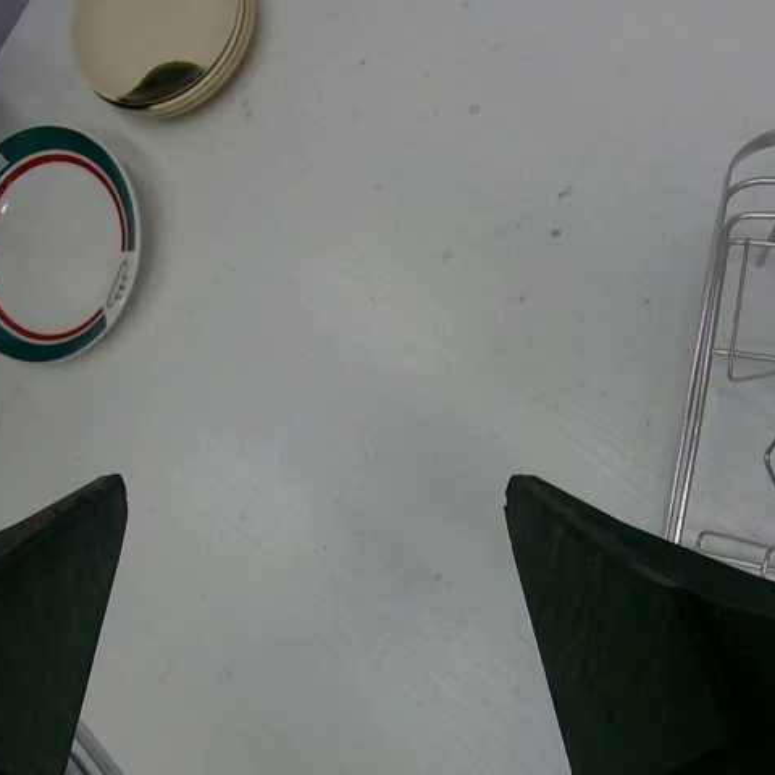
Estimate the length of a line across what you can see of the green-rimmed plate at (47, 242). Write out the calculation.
Actual size ≈ 20.1 cm
Edge pixels: (25, 361), (68, 128)
Apparent size = √((68 − 25)² + (361 − 128)²) = 237 px
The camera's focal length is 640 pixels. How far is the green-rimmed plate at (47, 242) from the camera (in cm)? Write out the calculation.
Distance from the camera = focal length × actual size ÷ apparent size = 640 × 20.1 ÷ 237 = 54.3 cm
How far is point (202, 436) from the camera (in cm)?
47.5
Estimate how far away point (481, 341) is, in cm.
40.9
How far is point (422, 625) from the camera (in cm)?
39.8
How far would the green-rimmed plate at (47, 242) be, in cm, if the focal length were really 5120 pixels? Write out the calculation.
Distance from the camera = focal length × actual size ÷ apparent size = 5120 × 20.1 ÷ 237 = 434.2 cm
